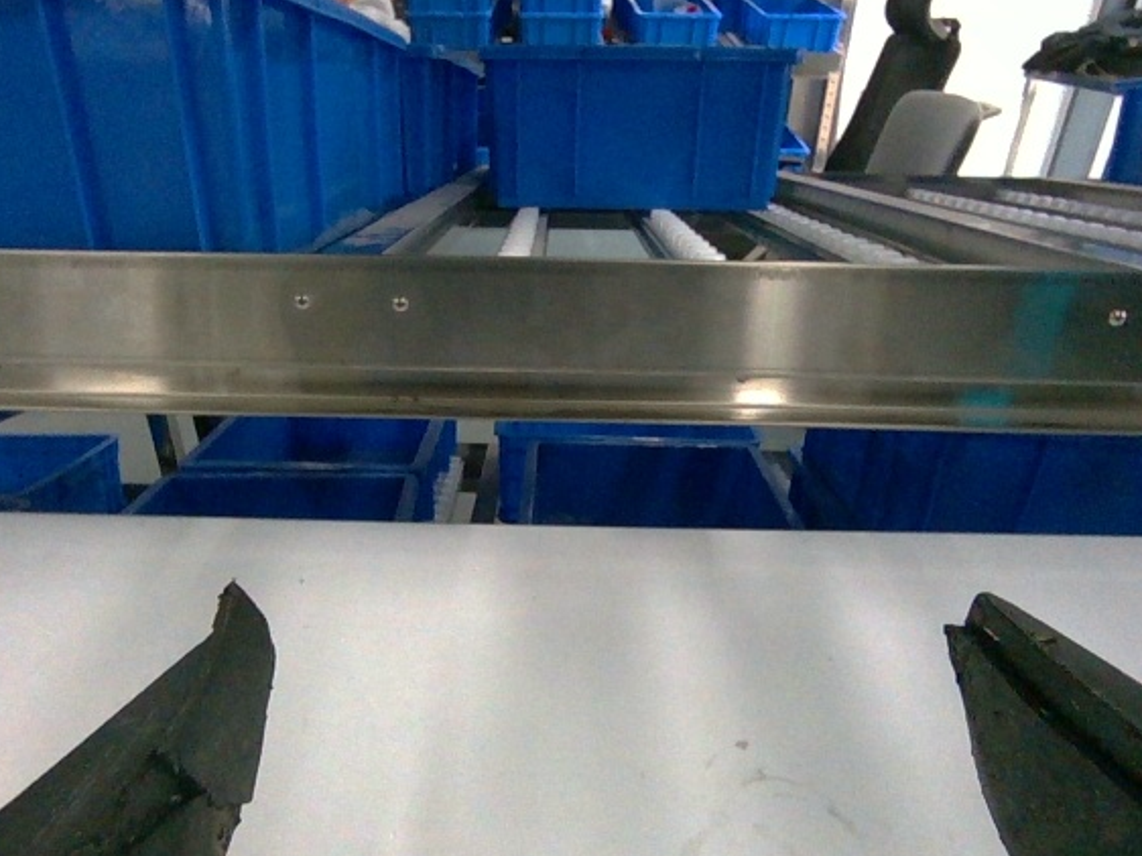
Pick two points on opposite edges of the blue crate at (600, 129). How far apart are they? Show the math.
Actual size ≈ 31.1 cm
Edges: (494, 129), (781, 129)
Apparent size = 781 − 494 = 287 px
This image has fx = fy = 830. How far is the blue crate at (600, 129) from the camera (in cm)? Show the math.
Distance from the camera = focal length × actual size / apparent size = 830 × 31.1 / 287 = 89.9 cm
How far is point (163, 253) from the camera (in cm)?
45.2
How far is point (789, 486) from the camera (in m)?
1.109
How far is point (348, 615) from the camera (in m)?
0.477
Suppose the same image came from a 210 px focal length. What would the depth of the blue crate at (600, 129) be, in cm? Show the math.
Distance from the camera = focal length × actual size / apparent size = 210 × 31.1 / 287 = 22.8 cm
